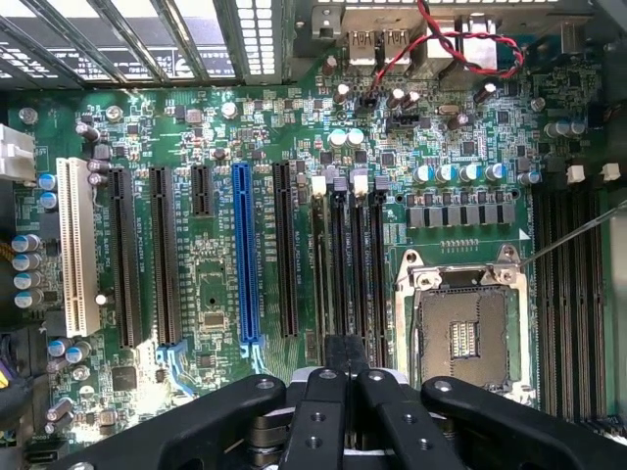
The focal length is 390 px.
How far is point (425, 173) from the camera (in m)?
0.205
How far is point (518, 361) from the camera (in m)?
0.217
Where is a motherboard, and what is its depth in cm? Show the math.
Pixel: (208, 230)
Edges: (19, 270), (533, 222)
Size in the image = √((533 - 19)² + (270 - 222)²) = 516 px
Actual size ≈ 27.2 cm
Distance from the camera = focal length × actual size / size in the image = 390 × 27.2 / 516 = 20.6 cm
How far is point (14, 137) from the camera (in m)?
0.180
